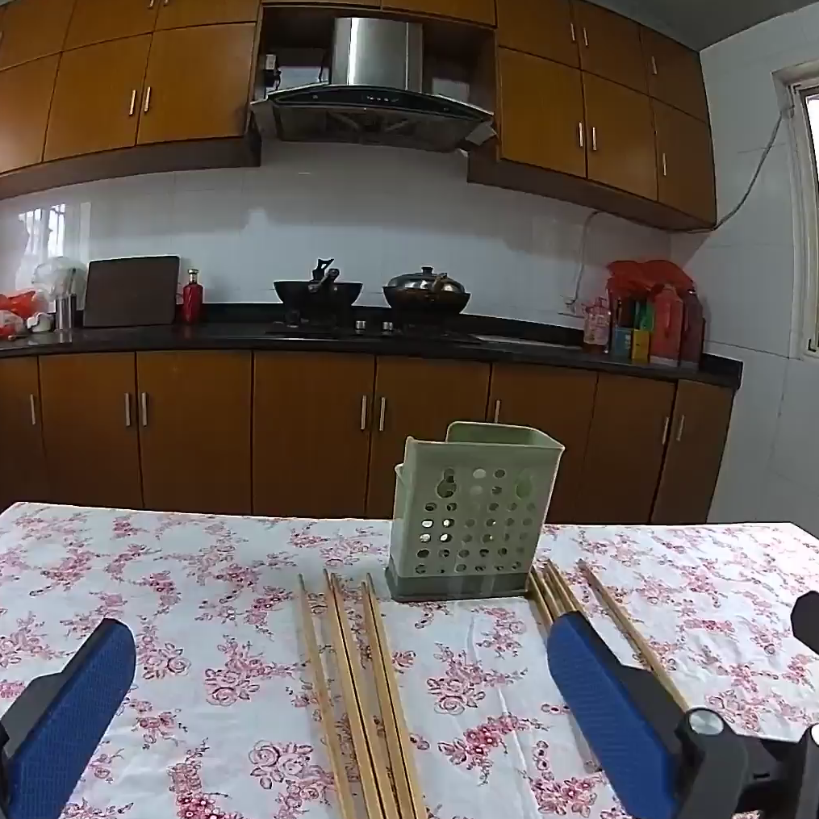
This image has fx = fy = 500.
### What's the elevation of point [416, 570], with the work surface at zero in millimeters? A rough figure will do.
25 mm.

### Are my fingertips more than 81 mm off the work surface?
Yes.

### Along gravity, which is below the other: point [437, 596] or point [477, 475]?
Point [437, 596].

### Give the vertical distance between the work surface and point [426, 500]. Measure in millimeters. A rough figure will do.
90 mm.

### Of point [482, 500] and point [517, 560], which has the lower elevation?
Point [517, 560].

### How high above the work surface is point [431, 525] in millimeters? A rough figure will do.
68 mm.

